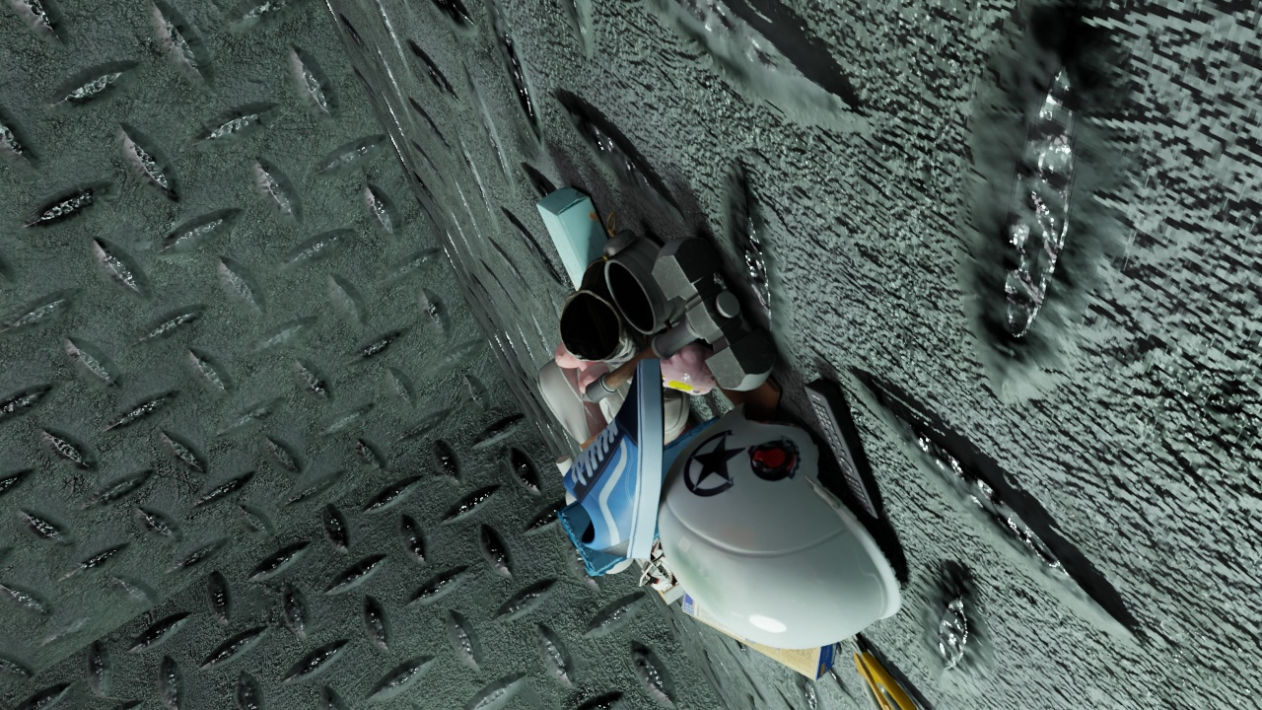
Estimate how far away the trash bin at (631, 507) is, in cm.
132.6
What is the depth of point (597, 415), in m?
1.187
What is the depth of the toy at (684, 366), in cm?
99.3
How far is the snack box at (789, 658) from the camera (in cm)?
116.5
